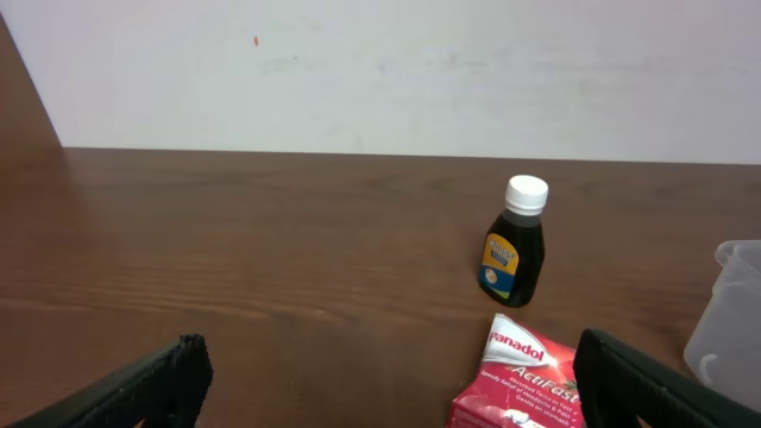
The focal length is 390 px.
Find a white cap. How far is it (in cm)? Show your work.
Location: (527, 188)
Opposite edges: (526, 175), (526, 214)
Size in the image = 214 - 175 = 39 px
Real size ~ 3.1 cm
Depth = focal length * real size / size in the image = 390 * 3.1 / 39 = 31.0 cm
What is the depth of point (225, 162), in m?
0.59
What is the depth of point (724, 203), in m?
0.49
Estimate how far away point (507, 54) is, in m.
0.53
